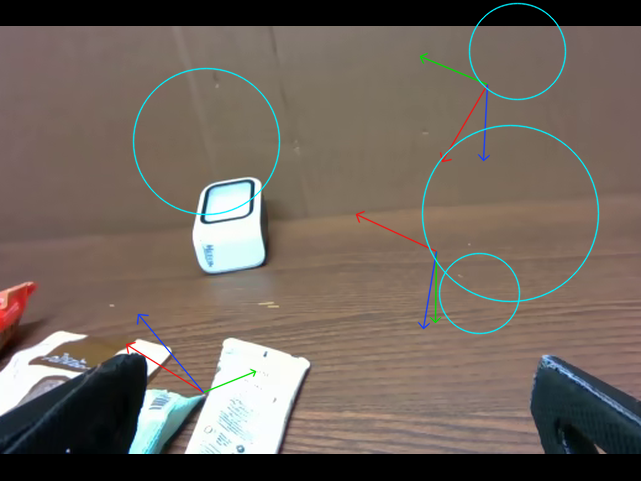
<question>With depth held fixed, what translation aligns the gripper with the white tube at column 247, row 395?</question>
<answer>Left by 65 millimetres / down by 159 millimetres</answer>
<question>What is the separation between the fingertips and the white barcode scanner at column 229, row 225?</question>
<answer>445 millimetres</answer>
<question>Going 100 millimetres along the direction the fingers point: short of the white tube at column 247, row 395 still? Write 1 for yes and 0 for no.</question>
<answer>1</answer>
